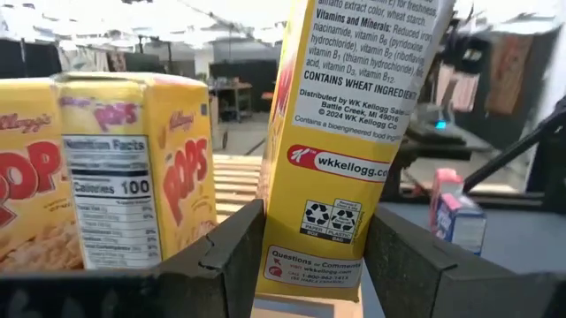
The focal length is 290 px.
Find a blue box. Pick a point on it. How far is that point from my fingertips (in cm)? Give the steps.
Where the fingertips would meet: pixel (312, 211), depth ≈ 11.0 cm
Blue box: pixel (461, 216), depth ≈ 38.3 cm
Ahead = object depth − fingertip depth = 38.3 − 11.0 = 27.3 cm
Right of the fingertips ≈ 22.6 cm
Down from the fingertips ≈ 5.5 cm
Straight-line distance = √(ahead² + right² + down²) = √(27.3² + 22.6² + 5.5²) = 35.9 cm
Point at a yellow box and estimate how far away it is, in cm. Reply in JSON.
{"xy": [360, 44], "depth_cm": 7.6}
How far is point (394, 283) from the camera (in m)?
0.077
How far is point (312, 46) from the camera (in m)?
0.078
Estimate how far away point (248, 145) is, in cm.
474.7
